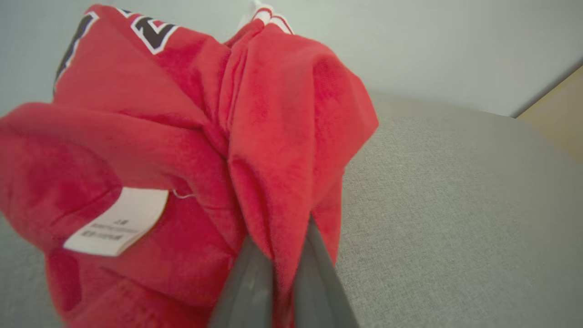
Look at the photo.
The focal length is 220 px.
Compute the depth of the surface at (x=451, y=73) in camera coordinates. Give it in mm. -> About 474 millimeters
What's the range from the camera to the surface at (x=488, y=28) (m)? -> About 0.400 meters
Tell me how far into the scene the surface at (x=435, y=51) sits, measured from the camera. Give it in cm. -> About 43.1 centimeters
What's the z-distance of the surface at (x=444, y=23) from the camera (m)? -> About 0.386 meters
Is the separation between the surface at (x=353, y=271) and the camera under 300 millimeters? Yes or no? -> Yes
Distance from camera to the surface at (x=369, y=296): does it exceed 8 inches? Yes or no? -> No
